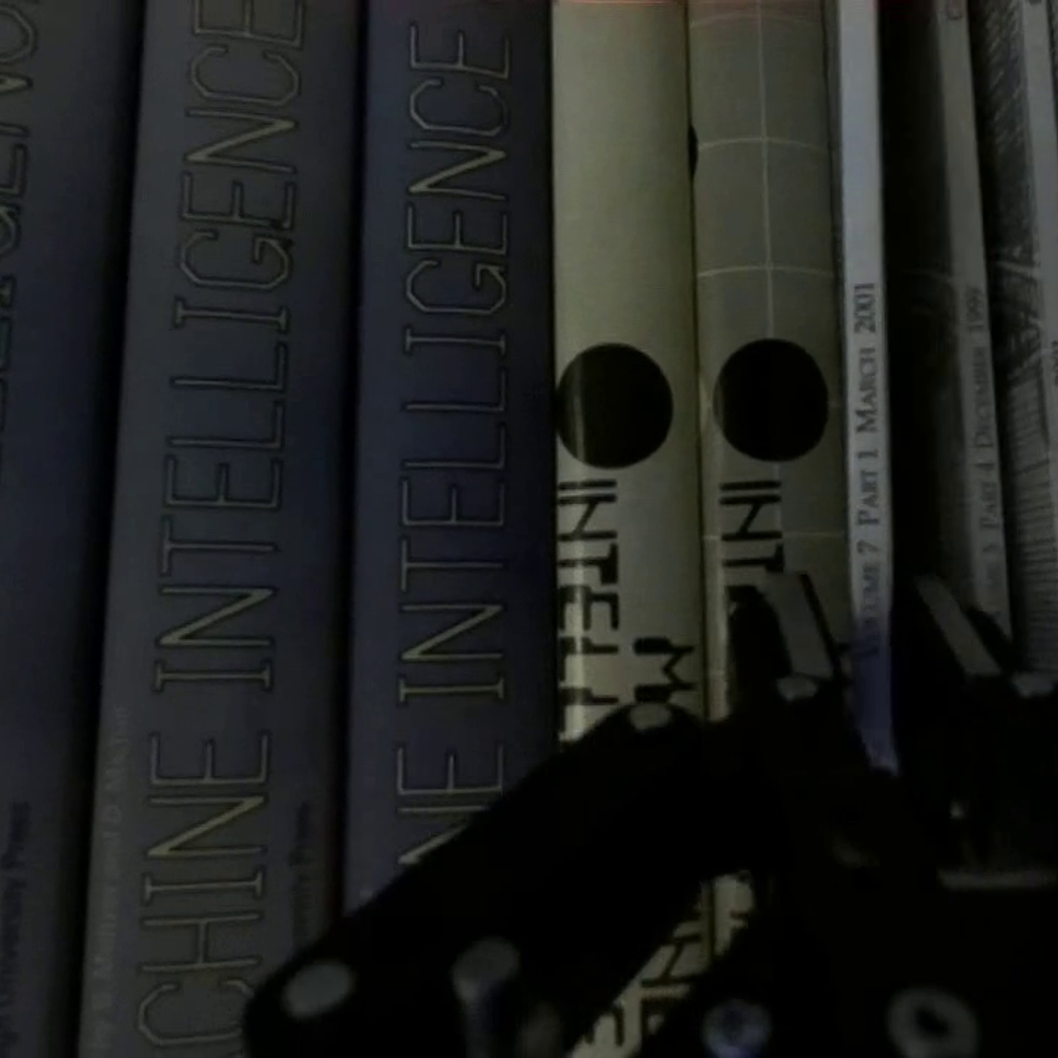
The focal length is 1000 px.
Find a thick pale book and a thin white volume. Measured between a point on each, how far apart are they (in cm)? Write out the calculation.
Thick pale book: pixel (628, 490), depth ≈ 18.7 cm
Thin white volume: pixel (870, 553), depth ≈ 15.8 cm
Offset across the image ≈ 4.1 cm
Depth offset = 18.7 - 15.8 = 2.9 cm
Total distance = √(offset across the image² + depth offset²) = √(4.1² + 2.9²) = 5.0 cm
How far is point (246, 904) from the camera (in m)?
0.171
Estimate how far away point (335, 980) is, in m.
0.083
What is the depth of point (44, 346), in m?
0.169
